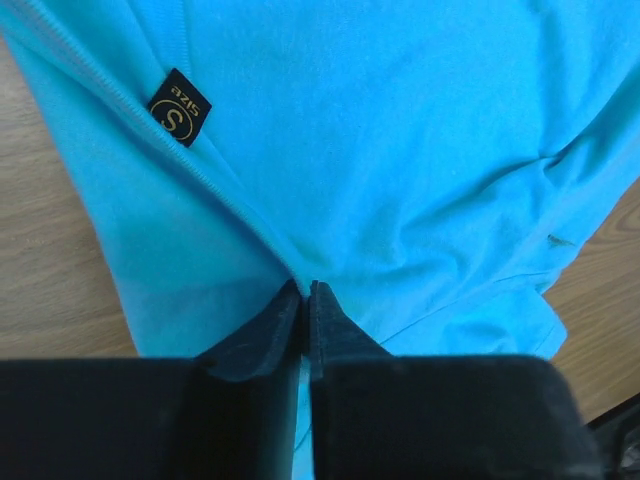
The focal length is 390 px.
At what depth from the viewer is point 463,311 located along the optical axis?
0.667 feet

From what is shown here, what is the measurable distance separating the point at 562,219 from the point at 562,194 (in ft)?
0.059

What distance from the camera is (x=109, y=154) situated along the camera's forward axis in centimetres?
11.4

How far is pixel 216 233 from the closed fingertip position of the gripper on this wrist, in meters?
0.040

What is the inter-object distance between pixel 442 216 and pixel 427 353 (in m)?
0.075

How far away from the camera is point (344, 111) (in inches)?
5.60

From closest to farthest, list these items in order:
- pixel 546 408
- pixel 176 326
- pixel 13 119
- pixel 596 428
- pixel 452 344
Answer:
1. pixel 546 408
2. pixel 13 119
3. pixel 176 326
4. pixel 452 344
5. pixel 596 428

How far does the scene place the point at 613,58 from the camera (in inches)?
6.80

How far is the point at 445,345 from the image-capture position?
0.672 feet

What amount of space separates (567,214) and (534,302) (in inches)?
2.04

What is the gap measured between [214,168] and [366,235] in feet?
0.221

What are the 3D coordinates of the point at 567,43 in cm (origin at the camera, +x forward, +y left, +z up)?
(16.4, -10.3, 8.5)

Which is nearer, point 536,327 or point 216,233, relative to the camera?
point 216,233

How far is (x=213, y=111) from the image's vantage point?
12.7 cm

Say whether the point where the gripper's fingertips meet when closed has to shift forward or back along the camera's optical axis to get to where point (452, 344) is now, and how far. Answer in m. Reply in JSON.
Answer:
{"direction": "forward", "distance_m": 0.056}

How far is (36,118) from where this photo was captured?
113 mm

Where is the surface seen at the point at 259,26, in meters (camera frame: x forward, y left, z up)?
(0.121, 0.020, 0.068)

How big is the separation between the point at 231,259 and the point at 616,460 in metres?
0.435

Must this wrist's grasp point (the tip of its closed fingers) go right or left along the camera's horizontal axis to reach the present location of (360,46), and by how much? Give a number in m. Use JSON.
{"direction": "right", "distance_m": 0.019}

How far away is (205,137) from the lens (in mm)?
128

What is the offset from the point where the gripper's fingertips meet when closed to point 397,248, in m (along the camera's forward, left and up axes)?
(0.020, -0.038, 0.015)

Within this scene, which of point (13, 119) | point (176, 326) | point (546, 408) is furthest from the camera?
point (176, 326)

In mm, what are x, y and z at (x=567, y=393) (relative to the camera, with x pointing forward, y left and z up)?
(33, -21, -13)

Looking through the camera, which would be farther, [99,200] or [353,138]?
[353,138]

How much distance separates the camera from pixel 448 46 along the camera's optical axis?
149 millimetres

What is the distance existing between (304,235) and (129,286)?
0.064 meters

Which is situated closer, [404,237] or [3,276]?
[3,276]
